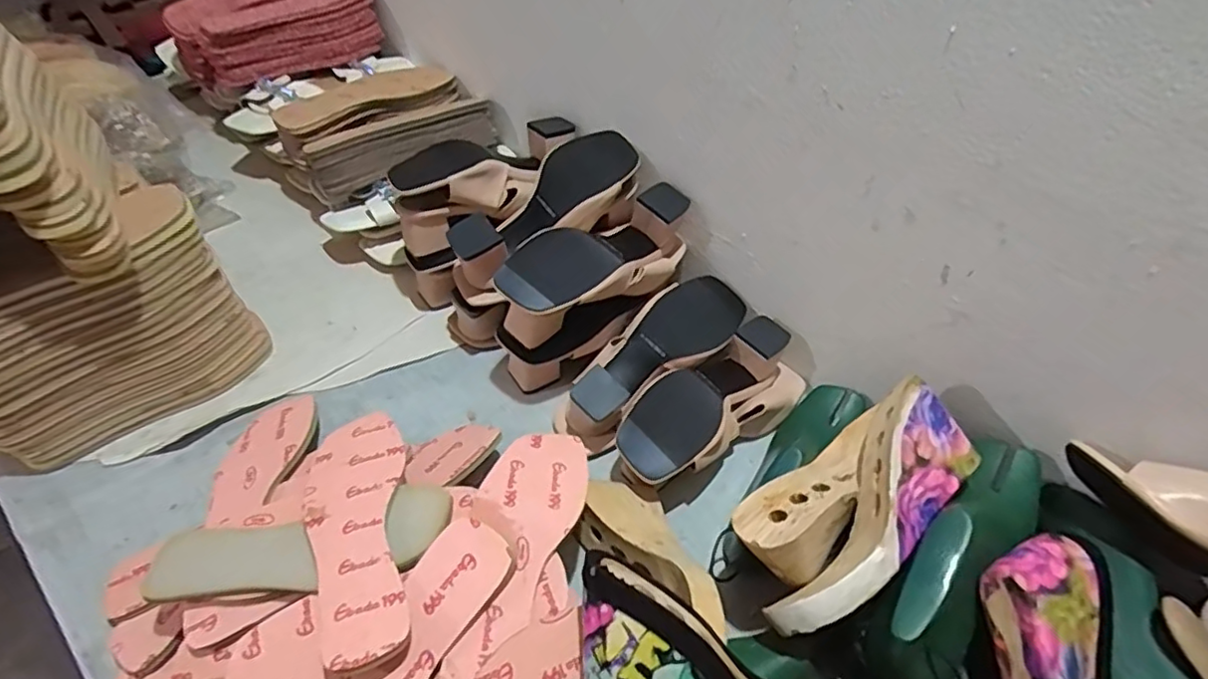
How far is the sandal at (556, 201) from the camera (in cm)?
68.2
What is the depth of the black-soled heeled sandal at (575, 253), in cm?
65.8
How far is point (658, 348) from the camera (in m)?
0.646
